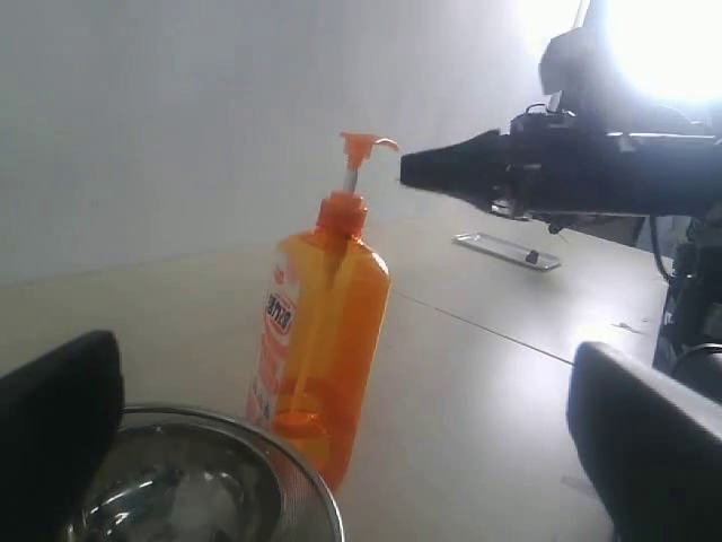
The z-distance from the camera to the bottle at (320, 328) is 36.5 cm.
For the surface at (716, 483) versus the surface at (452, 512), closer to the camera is the surface at (716, 483).
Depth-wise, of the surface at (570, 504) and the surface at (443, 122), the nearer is the surface at (570, 504).
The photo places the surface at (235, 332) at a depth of 68.0 cm.
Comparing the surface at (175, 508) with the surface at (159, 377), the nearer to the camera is the surface at (175, 508).
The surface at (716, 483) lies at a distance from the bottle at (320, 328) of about 29.7 cm.
